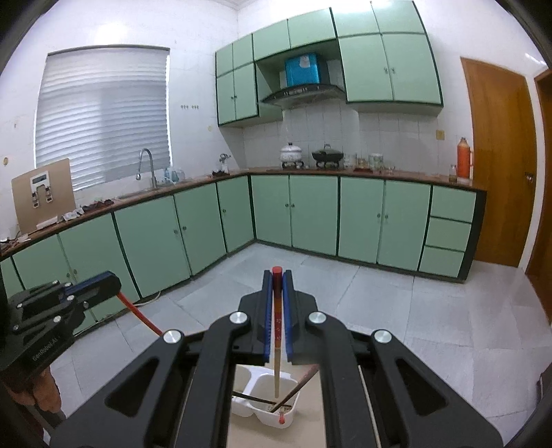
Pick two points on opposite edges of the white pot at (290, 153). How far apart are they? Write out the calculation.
Actual size ≈ 20.6 cm
Opposite edges: (280, 152), (301, 152)
Size in the image = 301 - 280 = 21 px
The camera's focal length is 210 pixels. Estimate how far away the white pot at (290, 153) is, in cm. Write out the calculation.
Depth = focal length × actual size / size in the image = 210 × 20.6 / 21 = 206.0 cm
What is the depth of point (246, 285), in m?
1.571
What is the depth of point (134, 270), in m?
1.236
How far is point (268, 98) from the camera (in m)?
1.755
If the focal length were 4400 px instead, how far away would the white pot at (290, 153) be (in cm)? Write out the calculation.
Depth = focal length × actual size / size in the image = 4400 × 20.6 / 21 = 4316.2 cm
